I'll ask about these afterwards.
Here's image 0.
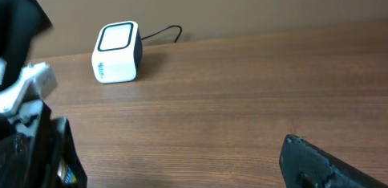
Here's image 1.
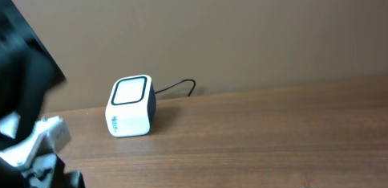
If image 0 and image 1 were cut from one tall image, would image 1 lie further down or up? up
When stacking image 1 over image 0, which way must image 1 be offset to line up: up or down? up
